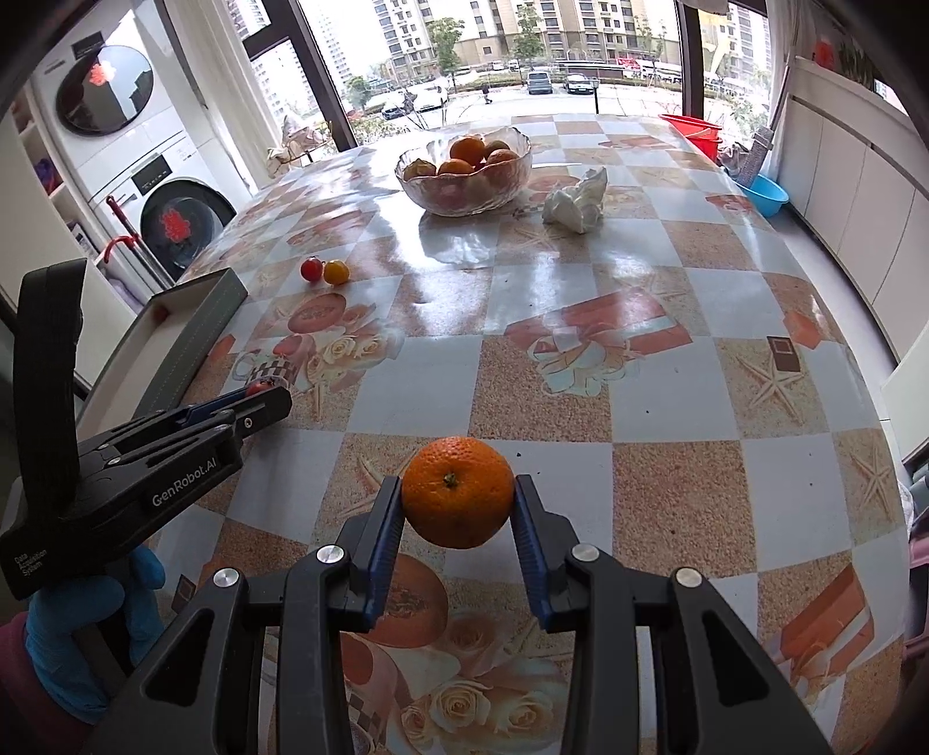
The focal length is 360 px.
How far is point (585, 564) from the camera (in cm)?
7.0
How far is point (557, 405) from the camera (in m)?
0.161
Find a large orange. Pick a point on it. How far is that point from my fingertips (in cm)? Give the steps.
Where the fingertips would meet: at (458, 495), depth ≈ 12.9 cm
Large orange: at (456, 483), depth ≈ 10.1 cm
Ahead = object depth − fingertip depth = 10.1 − 12.9 = -2.8 cm
Right of the fingertips ≈ -0.1 cm
Down from the fingertips ≈ -1.2 cm
Total distance = √(ahead² + right² + down²) = √((-2.8)² + (-0.1)² + (-1.2)²) = 3.0 cm
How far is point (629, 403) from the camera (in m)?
0.152
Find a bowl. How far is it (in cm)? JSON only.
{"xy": [450, 195], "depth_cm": 25.1}
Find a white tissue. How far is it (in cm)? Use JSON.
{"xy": [575, 205], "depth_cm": 20.3}
